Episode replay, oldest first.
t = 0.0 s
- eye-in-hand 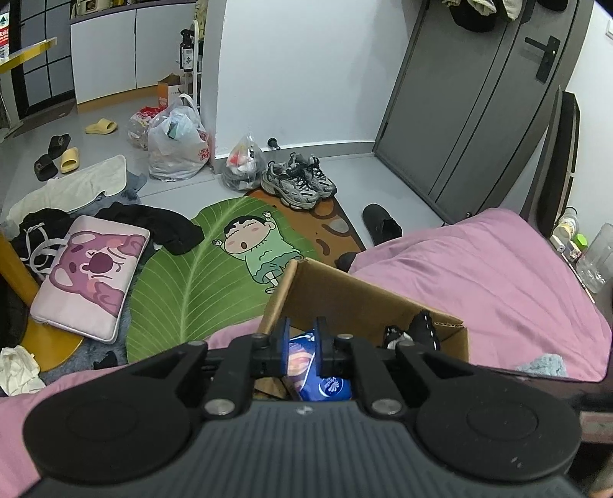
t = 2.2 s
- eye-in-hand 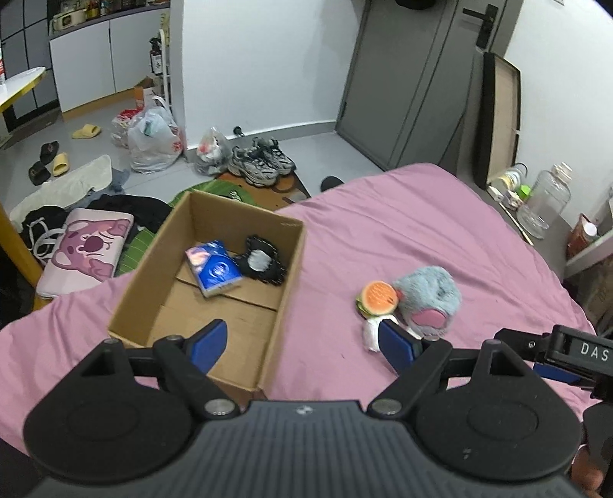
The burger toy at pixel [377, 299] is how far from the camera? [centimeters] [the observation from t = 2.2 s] 33.4 centimetres
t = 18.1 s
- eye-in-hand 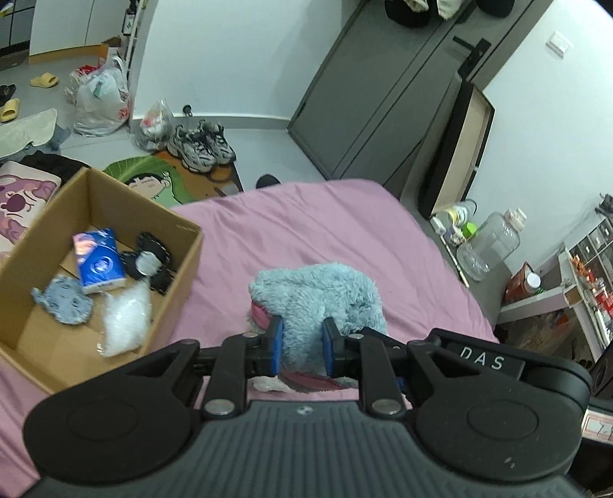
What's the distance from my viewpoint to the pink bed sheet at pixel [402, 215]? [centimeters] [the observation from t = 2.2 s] 46.0 centimetres
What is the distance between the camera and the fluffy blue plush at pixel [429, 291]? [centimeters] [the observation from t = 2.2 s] 31.5 centimetres
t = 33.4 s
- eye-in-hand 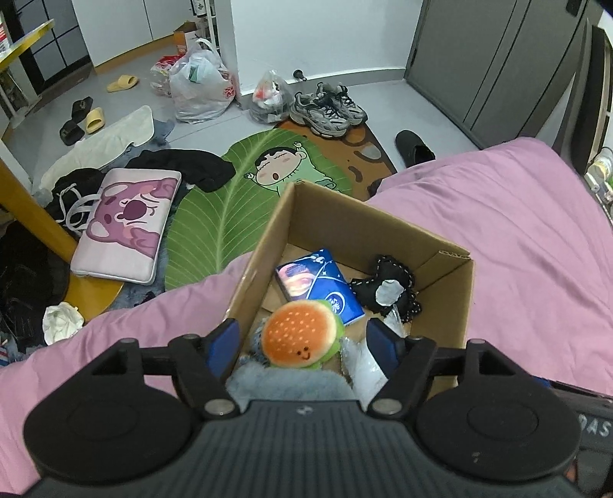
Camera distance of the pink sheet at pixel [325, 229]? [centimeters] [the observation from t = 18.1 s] 43.2 centimetres
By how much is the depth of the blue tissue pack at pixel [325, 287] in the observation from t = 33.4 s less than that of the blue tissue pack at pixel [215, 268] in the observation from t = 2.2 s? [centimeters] 9.5 centimetres
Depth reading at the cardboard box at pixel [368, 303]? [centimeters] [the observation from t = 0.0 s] 19.8 centimetres
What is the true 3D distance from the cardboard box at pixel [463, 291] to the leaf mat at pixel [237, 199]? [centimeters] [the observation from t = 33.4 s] 72.1 centimetres
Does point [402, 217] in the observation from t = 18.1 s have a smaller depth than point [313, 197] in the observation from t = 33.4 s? no
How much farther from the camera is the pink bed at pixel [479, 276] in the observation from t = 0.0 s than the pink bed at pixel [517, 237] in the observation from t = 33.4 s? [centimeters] 5.8 centimetres
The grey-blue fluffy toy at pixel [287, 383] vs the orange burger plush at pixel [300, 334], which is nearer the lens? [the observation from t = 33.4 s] the grey-blue fluffy toy
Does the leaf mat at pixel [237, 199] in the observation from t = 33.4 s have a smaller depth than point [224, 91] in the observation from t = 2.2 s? yes
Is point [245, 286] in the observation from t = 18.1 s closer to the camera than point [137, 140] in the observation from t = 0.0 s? yes
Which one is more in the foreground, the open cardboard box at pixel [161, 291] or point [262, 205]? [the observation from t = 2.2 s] the open cardboard box at pixel [161, 291]
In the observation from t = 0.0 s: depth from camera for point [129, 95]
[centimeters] 140.9 centimetres
